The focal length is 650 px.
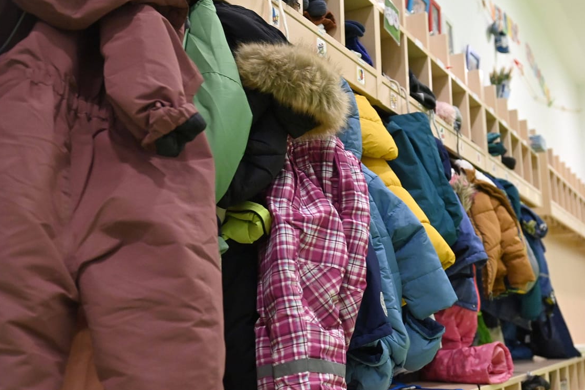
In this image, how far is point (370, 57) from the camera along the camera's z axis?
8.14ft

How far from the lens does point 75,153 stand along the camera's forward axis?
3.68 feet

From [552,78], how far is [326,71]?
682 cm

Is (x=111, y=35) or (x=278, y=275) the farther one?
(x=278, y=275)

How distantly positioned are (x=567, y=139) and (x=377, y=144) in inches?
269

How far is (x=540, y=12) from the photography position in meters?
7.22

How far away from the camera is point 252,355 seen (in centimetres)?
147

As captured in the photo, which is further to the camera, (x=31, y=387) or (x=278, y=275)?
(x=278, y=275)

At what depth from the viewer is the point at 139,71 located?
3.55 ft

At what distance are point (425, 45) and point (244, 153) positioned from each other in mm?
1849

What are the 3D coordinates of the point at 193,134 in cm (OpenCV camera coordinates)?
(-16, -10, 105)

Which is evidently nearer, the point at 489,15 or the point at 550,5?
the point at 489,15

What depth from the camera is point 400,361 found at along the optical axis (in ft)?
5.83

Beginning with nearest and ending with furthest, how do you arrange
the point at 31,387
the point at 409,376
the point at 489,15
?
the point at 31,387
the point at 409,376
the point at 489,15

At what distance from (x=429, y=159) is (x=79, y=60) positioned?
1548mm

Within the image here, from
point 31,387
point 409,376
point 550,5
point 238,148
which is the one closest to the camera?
point 31,387

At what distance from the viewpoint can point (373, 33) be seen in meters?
2.55

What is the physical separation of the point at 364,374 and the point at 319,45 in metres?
1.01

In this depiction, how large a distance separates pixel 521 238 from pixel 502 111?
1186 millimetres

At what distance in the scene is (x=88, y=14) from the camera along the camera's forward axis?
1.15 m

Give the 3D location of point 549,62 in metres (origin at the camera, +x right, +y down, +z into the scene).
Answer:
(2.99, -1.54, 7.54)

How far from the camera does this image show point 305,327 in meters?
1.38

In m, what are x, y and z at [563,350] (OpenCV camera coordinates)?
(1.67, 0.96, 3.93)
